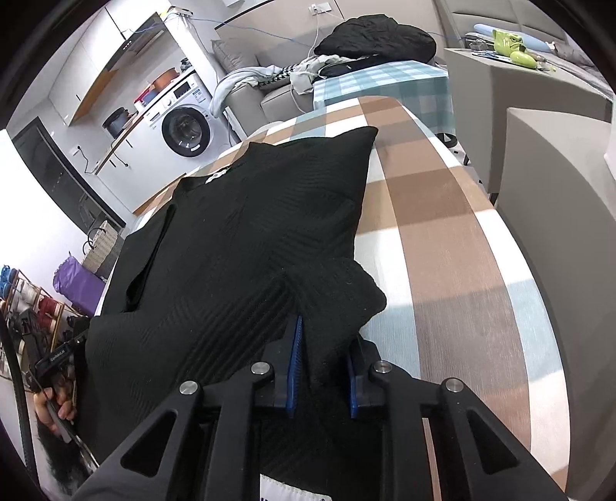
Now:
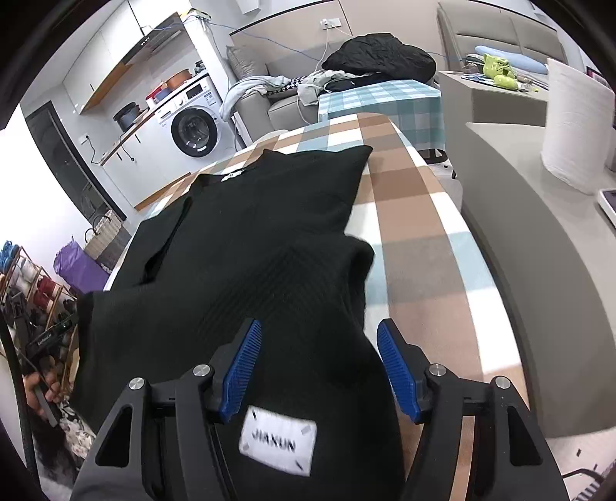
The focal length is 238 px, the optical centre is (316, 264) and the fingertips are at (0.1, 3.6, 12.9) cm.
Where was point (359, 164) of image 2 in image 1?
[361, 151]
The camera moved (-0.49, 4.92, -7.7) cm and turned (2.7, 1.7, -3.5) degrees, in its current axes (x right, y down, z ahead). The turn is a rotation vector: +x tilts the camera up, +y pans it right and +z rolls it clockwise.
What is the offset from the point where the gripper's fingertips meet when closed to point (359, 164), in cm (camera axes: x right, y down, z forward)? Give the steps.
Match in image 1: (361, 151)
Lens distortion: too large to triangulate
Estimated depth ≈ 29.2 cm
Right of the camera ≈ 5.6 cm
Down from the camera ≈ -13.3 cm
From the fingertips = (right, down, depth) - fingertips = (5.6, -13.3, 29.2) - (0.1, 3.6, 12.9) = (5.5, -16.9, 16.3) cm
Between the fingers? no
